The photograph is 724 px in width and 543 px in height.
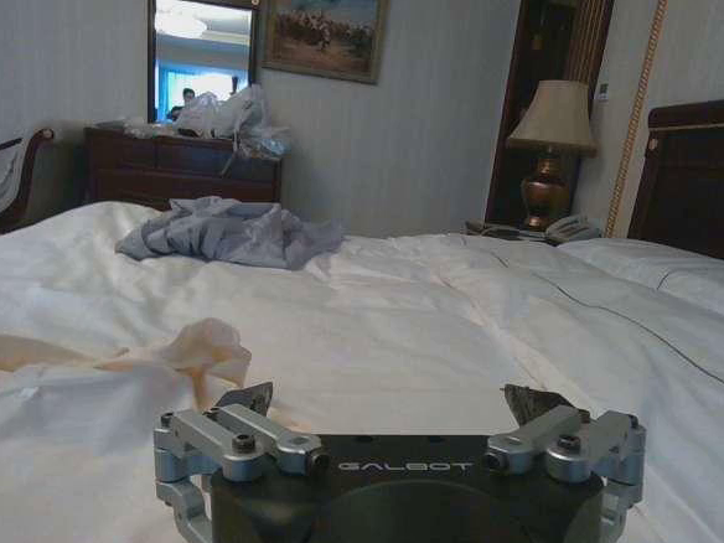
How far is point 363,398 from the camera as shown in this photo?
0.55 meters

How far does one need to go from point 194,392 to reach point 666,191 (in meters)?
1.99

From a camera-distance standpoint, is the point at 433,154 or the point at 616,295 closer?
the point at 616,295

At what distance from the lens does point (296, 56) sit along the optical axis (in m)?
3.40

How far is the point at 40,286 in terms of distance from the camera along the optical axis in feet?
2.50

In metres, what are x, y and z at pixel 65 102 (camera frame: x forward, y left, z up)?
(3.292, 2.008, 1.146)

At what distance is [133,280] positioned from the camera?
2.825ft

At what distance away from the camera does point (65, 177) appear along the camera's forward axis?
3.06 meters

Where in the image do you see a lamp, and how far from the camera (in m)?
(551,135), 2.279 m

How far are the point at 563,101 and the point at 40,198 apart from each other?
9.565 ft

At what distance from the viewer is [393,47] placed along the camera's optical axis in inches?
136.39

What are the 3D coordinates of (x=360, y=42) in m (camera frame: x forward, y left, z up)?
(3.423, 0.013, 1.603)

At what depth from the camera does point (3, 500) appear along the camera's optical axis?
35.2cm

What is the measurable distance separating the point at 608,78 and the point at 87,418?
2.68m

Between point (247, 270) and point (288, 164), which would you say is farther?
point (288, 164)

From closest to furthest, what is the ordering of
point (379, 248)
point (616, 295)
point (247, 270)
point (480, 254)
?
point (616, 295), point (247, 270), point (480, 254), point (379, 248)

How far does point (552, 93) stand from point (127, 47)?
8.949 ft

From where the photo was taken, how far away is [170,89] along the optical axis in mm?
3311
